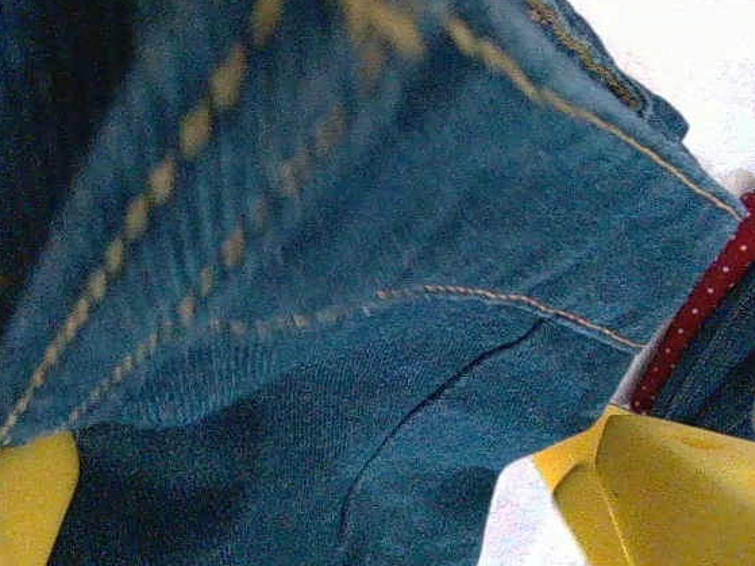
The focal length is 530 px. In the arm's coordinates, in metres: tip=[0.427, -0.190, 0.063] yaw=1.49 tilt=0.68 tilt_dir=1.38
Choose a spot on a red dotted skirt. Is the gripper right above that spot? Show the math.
Red dotted skirt: pixel (713, 296)
Where the gripper would land: (216, 327)
Error right in the picture ≈ 0.339 m
Error up in the picture ≈ -0.132 m (measured parallel to the ground, though from here the point appears above the landing spot)
Picture right, in the arm's axes = (cos(yaw), sin(yaw)) = (cos(1.49), sin(1.49)) = (0.081, 0.997)
Picture up, in the arm's axes = (-sin(yaw), cos(yaw)) = (-0.997, 0.081)
Move = error right × picture right + error up × picture up = 0.339 × (0.081, 0.997) + (-0.132) × (-0.997, 0.081) = (0.159, 0.327) m
Goal = tip + move = (0.427, -0.190) + (0.159, 0.327) = (0.586, 0.137) m
Distance to move = √(0.159² + 0.327²) = 0.364 m
Lined up (within 0.02 m)? 0.364 ≥ 0.02, so no
